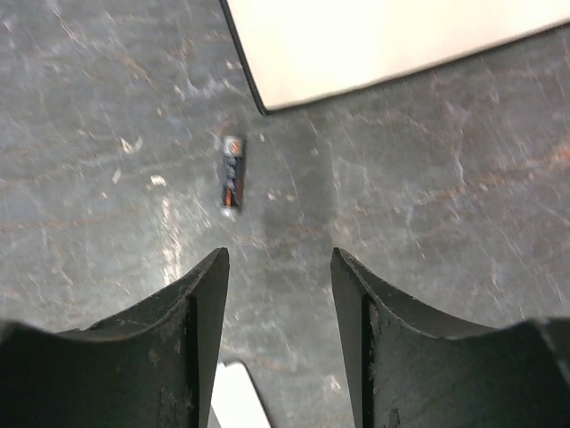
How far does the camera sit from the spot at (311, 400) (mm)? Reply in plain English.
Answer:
Approximately 208 millimeters.
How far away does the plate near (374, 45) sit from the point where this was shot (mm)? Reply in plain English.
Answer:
I'd estimate 172 millimeters.
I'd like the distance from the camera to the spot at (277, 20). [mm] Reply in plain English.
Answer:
Looks like 169 millimeters.
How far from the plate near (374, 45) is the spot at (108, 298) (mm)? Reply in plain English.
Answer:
201 millimeters
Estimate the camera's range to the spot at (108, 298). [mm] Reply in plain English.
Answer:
That's 202 millimeters.
